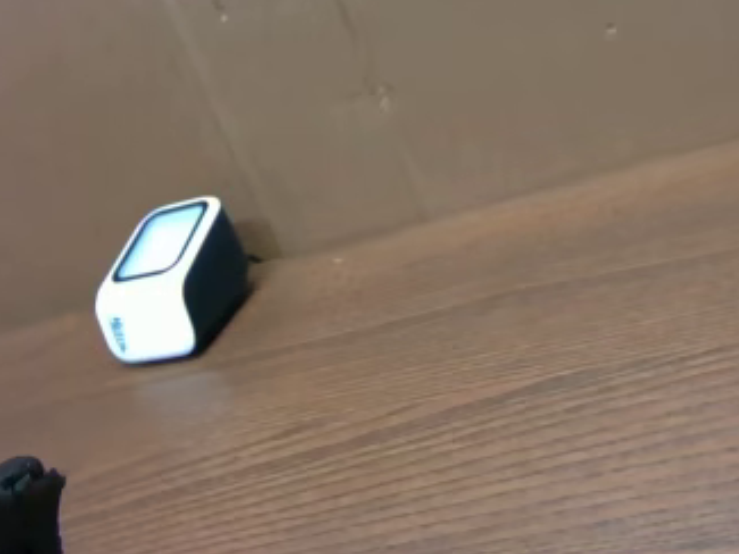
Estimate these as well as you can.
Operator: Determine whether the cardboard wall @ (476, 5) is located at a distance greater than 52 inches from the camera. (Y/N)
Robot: N
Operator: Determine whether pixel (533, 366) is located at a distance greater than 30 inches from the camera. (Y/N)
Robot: N
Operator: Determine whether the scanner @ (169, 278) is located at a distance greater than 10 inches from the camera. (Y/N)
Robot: Y
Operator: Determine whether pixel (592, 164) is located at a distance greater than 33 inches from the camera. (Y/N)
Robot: N
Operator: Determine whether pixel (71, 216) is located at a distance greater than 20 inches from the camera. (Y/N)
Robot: Y
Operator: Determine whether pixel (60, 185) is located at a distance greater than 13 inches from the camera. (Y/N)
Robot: Y
